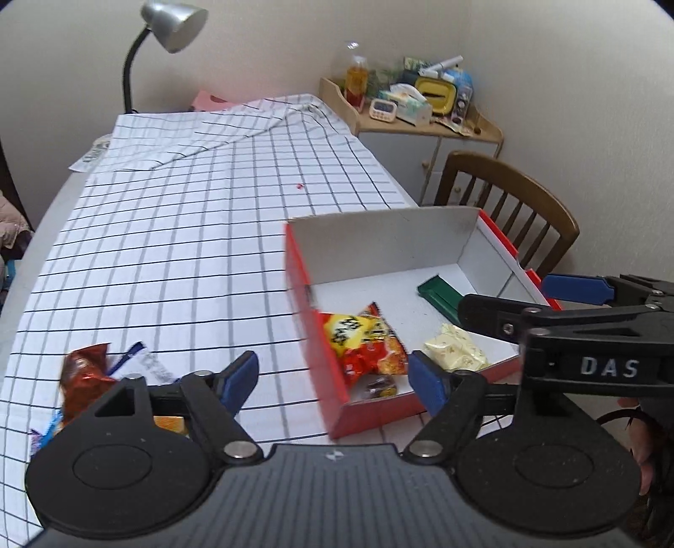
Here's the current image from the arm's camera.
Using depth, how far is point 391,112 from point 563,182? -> About 59.4 cm
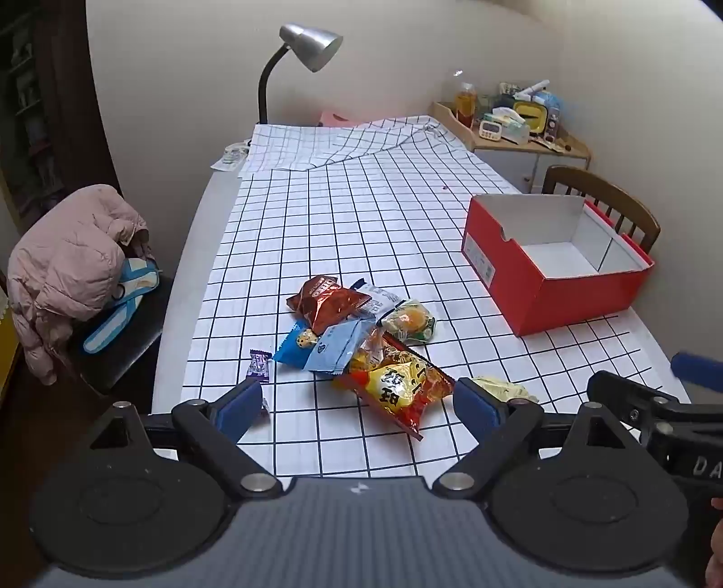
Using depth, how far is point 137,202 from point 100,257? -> About 50.0 cm
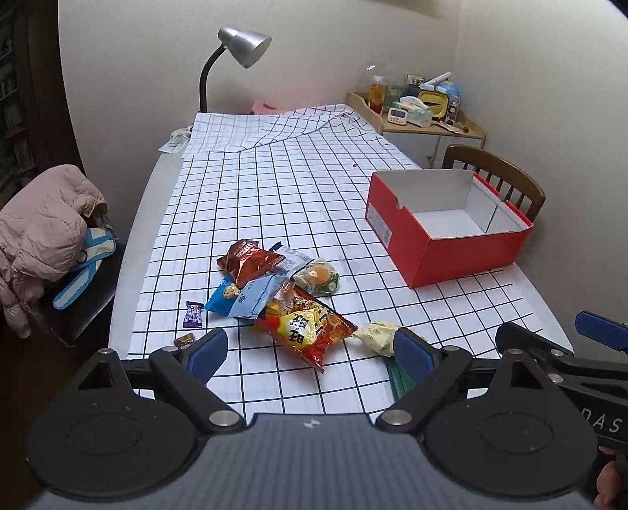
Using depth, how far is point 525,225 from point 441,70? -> About 118.5 cm
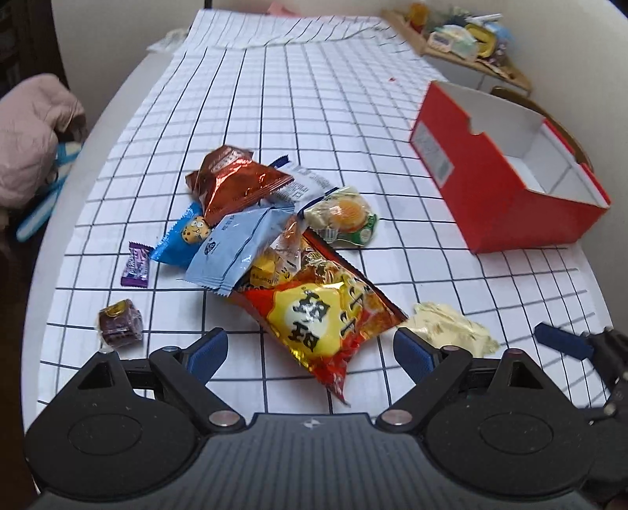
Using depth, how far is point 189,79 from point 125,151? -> About 23.5 cm
